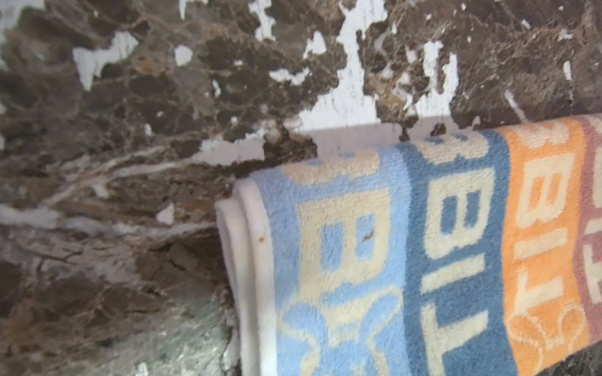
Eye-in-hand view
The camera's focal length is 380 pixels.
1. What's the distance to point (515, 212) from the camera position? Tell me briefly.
Depth: 18.0 cm.
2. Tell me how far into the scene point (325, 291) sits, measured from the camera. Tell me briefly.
14.1 cm from the camera.
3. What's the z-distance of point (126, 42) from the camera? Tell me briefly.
I'd say 13.1 cm.
